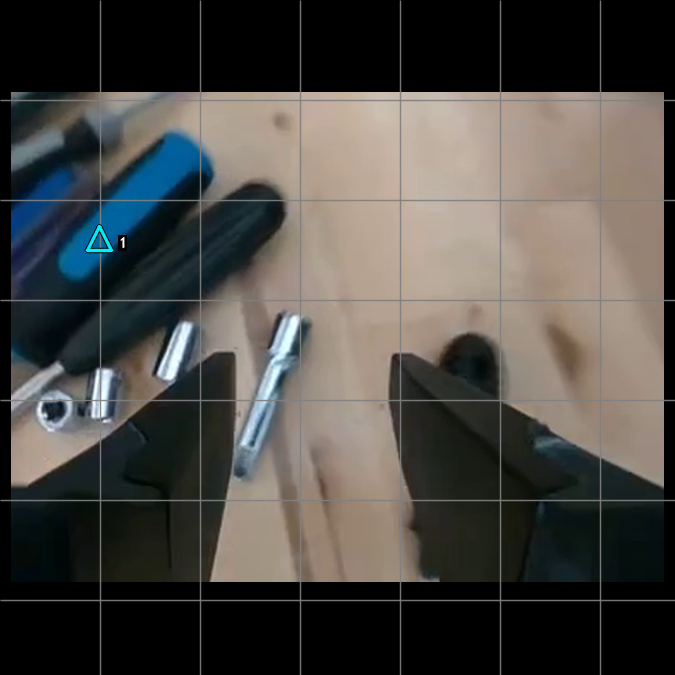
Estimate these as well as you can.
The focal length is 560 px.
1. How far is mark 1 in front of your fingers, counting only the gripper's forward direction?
126 mm.
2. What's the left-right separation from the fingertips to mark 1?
Left: 79 mm.
